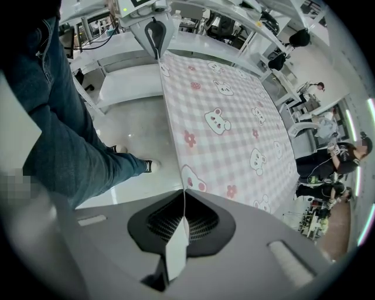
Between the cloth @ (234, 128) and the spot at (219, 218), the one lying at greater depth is the cloth @ (234, 128).
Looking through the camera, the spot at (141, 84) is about 778 millimeters away.
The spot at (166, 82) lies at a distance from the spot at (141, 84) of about 865 millimeters.
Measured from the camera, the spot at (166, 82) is 213 millimeters away.
